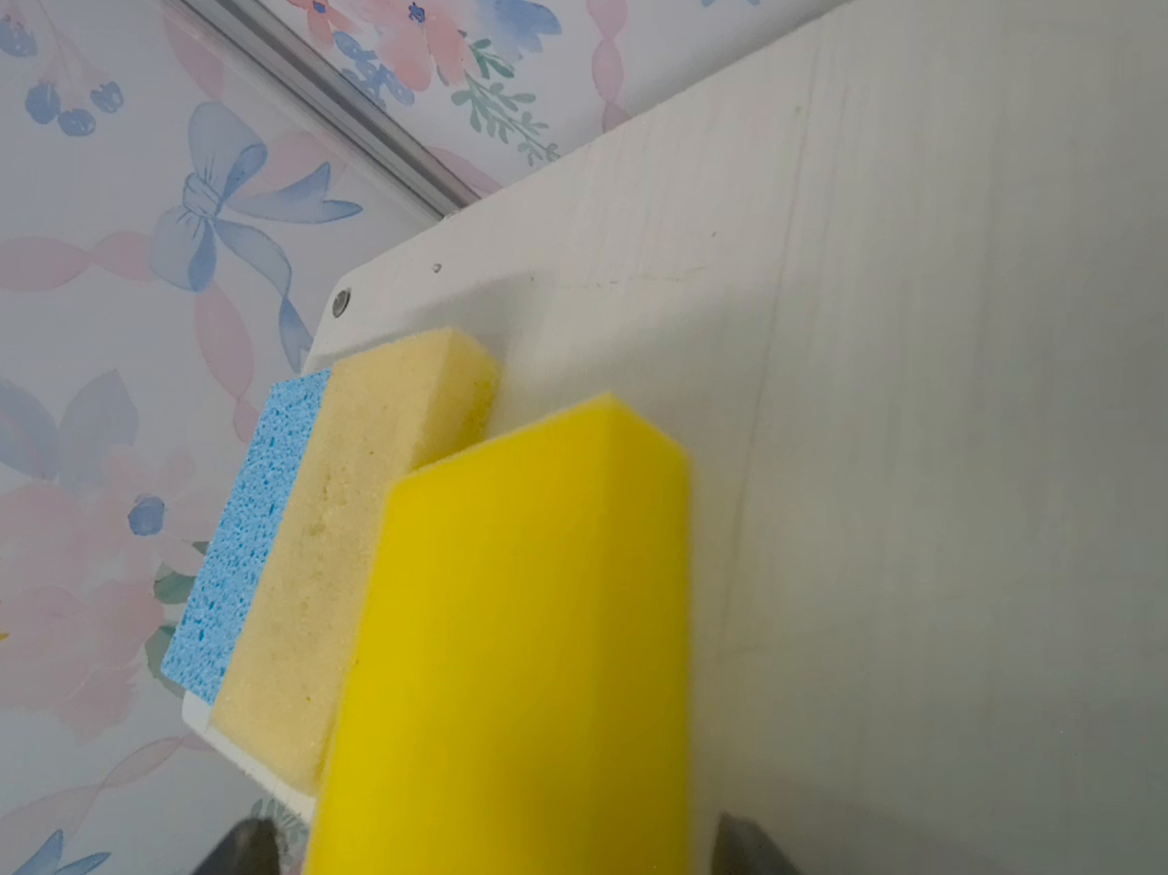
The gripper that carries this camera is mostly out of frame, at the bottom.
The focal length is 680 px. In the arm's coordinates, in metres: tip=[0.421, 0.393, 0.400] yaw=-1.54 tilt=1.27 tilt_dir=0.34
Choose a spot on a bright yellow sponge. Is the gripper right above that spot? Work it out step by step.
Bright yellow sponge: pixel (520, 681)
Where the gripper would land: (534, 868)
Error right in the image ≈ 0.001 m
Error up in the image ≈ 0.025 m
Image right, in the arm's axes = (cos(yaw), sin(yaw)) = (cos(-1.54), sin(-1.54)) = (0.031, -1.000)
Image up, in the arm's axes = (-sin(yaw), cos(yaw)) = (1.000, 0.031)
Move = error right · image right + error up · image up = 0.001 · (0.031, -1.000) + 0.025 · (1.000, 0.031) = (0.025, 0.000) m
Target = tip + move = (0.421, 0.393) + (0.025, 0.000) = (0.446, 0.393) m
Length of the move = √(0.025² + 0.000²) = 0.025 m
Lined up (within 0.02 m)? 0.025 ≥ 0.02, so no
